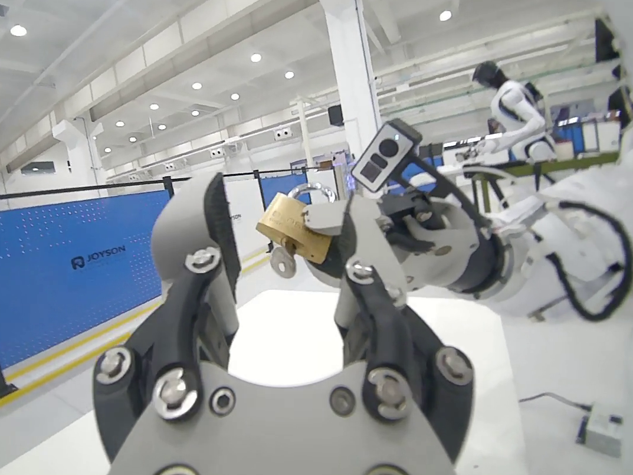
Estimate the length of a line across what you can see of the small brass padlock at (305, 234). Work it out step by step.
True size ~ 4.6 cm
Edges: (267, 208), (328, 250)
Size in the image = sqrt((328 - 267)**2 + (250 - 208)**2) = 74 px
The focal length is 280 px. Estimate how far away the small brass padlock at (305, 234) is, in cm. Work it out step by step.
Distance = focal length * true size / size in the image = 280 * 4.6 / 74 = 17.4 cm
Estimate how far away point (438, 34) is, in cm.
747.0
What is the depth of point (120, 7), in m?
7.589
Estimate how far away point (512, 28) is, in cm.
673.0
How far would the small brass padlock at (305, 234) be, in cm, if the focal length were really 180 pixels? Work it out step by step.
Distance = focal length * true size / size in the image = 180 * 4.6 / 74 = 11.2 cm
